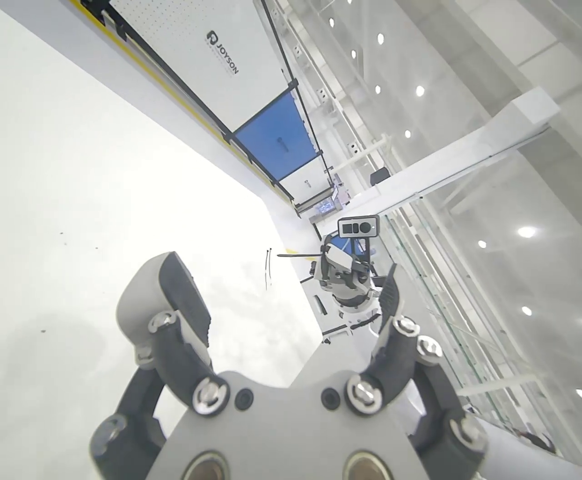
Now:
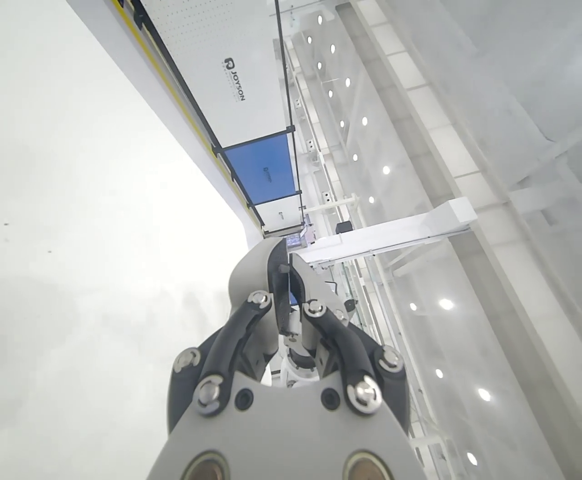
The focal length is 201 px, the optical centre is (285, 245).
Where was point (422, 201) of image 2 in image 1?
[475, 113]
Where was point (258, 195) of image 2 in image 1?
[279, 170]
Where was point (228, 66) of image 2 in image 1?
[212, 41]
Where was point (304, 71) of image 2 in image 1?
[296, 8]
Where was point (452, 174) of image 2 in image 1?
[514, 62]
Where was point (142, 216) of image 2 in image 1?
[161, 211]
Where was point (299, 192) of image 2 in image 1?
[320, 152]
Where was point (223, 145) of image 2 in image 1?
[232, 130]
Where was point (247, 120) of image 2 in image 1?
[246, 93]
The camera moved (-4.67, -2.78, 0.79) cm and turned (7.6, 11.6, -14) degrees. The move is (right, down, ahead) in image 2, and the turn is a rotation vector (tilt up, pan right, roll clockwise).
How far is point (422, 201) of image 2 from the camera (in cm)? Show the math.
In image 1: (475, 113)
Lens distortion: small
With the camera's turn undone = (475, 113) rotated by (-7.6, -11.6, 14) degrees = (419, 199)
Disparity in x = 419 − 422 = -3 px, too small to triangulate
Depth by eye ≈ 350.9 cm
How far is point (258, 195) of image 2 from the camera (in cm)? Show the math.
In image 1: (279, 170)
Lens distortion: small
With the camera's turn undone = (279, 170) rotated by (-7.6, -11.6, 14) degrees = (254, 194)
Disparity in x = 254 − 258 = -4 px, too small to triangulate
Depth by eye ≈ 265.2 cm
